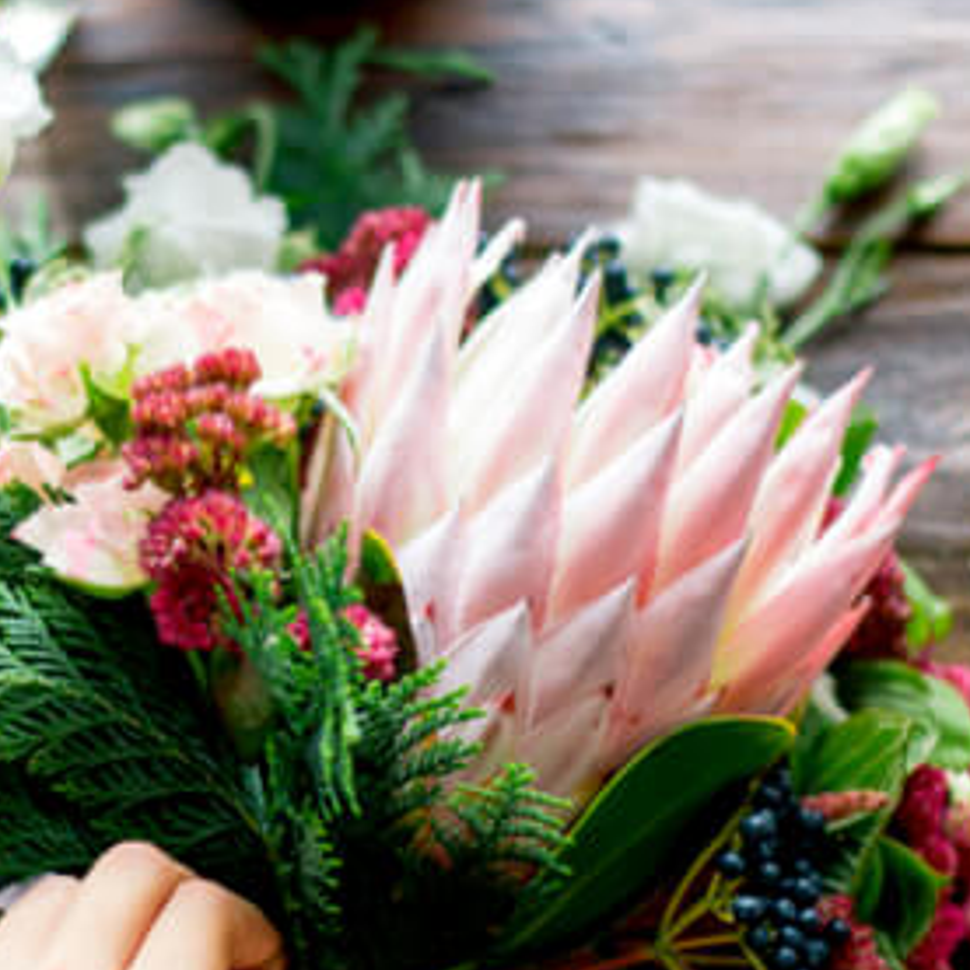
[request] Estimate how far from the lens the pink king protea at [593, 506] is. [inches] Digits only.
[reply] 24.8
[request] Estimate the distance between the camera and the green fern-like greenery at [155, 723]. [inches] Digits only.
[reply] 26.0
[request] depth from camera for pixel [800, 901]
[inches] Digits only.
[reply] 26.5
[request] In this picture, how far from the camera is pixel [583, 509]? [inches] Digits only.
[reply] 24.9
